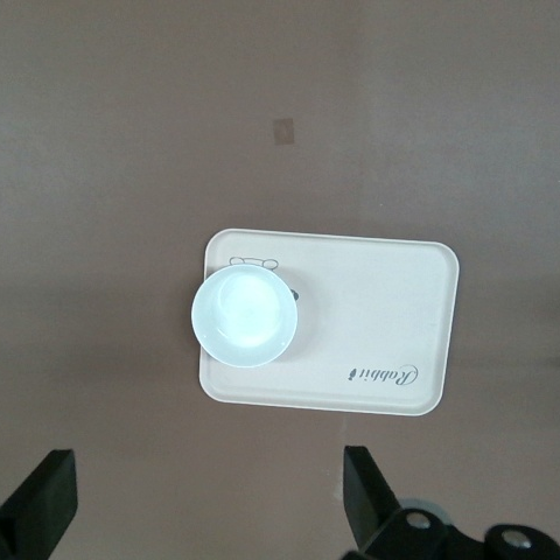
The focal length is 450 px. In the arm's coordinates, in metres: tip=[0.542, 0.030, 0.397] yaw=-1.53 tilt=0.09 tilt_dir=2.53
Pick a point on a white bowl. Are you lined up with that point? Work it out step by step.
White bowl: pixel (243, 315)
Where the gripper would land: (250, 285)
Error right in the image ~ -0.009 m
Error up in the image ~ -0.037 m
Image right, in the arm's axes = (cos(yaw), sin(yaw)) = (cos(-1.53), sin(-1.53)) = (0.041, -0.999)
Image up, in the arm's axes = (-sin(yaw), cos(yaw)) = (0.999, 0.041)
Move = error right * image right + error up * image up = -0.009 * (0.041, -0.999) + (-0.037) * (0.999, 0.041) = (-0.037, 0.007) m
Goal = tip + move = (0.542, 0.030) + (-0.037, 0.007) = (0.505, 0.037) m
Length of the move = sqrt((-0.037)**2 + 0.007**2) = 0.038 m
Lined up (within 0.02 m)? 0.038 >= 0.02, so no
